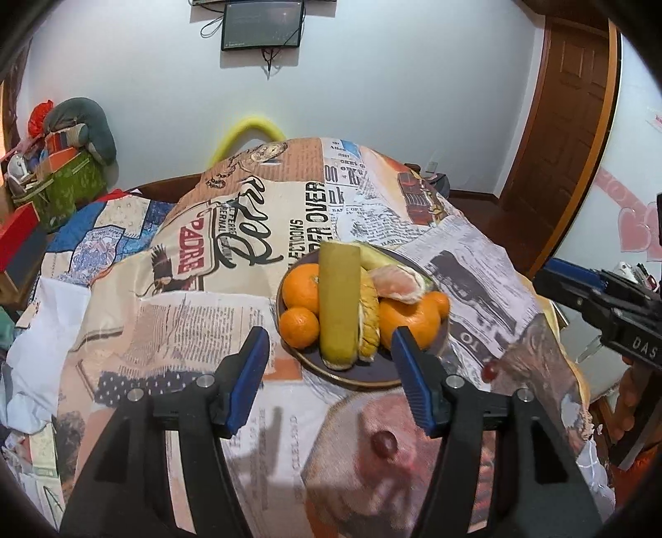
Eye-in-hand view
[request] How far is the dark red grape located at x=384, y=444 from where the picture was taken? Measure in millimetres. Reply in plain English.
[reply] Close to 165 mm.
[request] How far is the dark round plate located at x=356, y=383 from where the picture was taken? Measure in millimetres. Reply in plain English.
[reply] Close to 207 mm.
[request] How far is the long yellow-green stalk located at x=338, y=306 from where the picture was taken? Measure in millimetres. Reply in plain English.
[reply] Close to 211 mm.
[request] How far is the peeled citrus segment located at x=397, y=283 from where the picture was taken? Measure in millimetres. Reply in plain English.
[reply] Close to 228 mm.
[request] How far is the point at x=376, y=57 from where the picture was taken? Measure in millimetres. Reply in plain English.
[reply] Close to 1079 mm.
